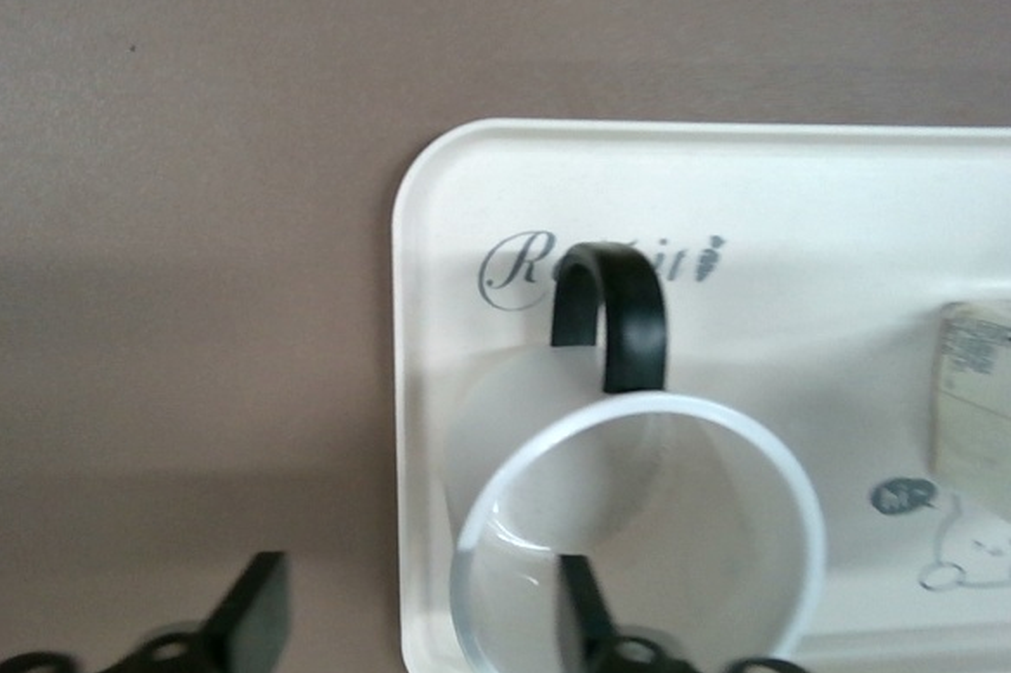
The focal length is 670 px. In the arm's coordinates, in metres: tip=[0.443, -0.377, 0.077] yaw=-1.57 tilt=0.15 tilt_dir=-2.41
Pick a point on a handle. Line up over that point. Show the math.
Handle: pixel (608, 275)
Going straight down, the gripper lands at: (412, 484)
Offset right in the image ≈ 0.050 m
Offset up in the image ≈ 0.078 m
Image right, in the arm's axes = (cos(yaw), sin(yaw)) = (cos(-1.57), sin(-1.57)) = (0.001, -1.000)
Image up, in the arm's axes = (-sin(yaw), cos(yaw)) = (1.000, 0.001)
Move = offset right × image right + offset up × image up = 0.050 × (0.001, -1.000) + 0.078 × (1.000, 0.001) = (0.078, -0.050) m
Target = tip + move = (0.443, -0.377) + (0.078, -0.050) = (0.521, -0.427) m
Distance to move = √(0.078² + (-0.050)²) = 0.093 m
Lined up before moving (within 0.02 m)? 0.093 ≥ 0.02, so no
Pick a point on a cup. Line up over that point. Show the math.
Cup: pixel (570, 457)
Going straight down, the gripper lands at: (412, 484)
Offset right in the image ≈ 0.058 m
Offset up in the image ≈ 0.006 m
Image right, in the arm's axes = (cos(yaw), sin(yaw)) = (cos(-1.57), sin(-1.57)) = (0.001, -1.000)
Image up, in the arm's axes = (-sin(yaw), cos(yaw)) = (1.000, 0.001)
Move = offset right × image right + offset up × image up = 0.058 × (0.001, -1.000) + 0.006 × (1.000, 0.001) = (0.006, -0.058) m
Target = tip + move = (0.443, -0.377) + (0.006, -0.058) = (0.449, -0.435) m
Distance to move = √(0.006² + (-0.058)²) = 0.058 m
Lined up before moving (within 0.02 m)? 0.058 ≥ 0.02, so no
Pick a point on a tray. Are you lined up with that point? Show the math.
Tray: pixel (812, 249)
Going straight down, the gripper lands at: (412, 484)
Offset right in the image ≈ 0.146 m
Offset up in the image ≈ 0.080 m
Image right, in the arm's axes = (cos(yaw), sin(yaw)) = (cos(-1.57), sin(-1.57)) = (0.001, -1.000)
Image up, in the arm's axes = (-sin(yaw), cos(yaw)) = (1.000, 0.001)
Move = offset right × image right + offset up × image up = 0.146 × (0.001, -1.000) + 0.080 × (1.000, 0.001) = (0.080, -0.146) m
Target = tip + move = (0.443, -0.377) + (0.080, -0.146) = (0.523, -0.523) m
Distance to move = √(0.080² + (-0.146)²) = 0.166 m
Lined up (within 0.02 m)? 0.166 ≥ 0.02, so no
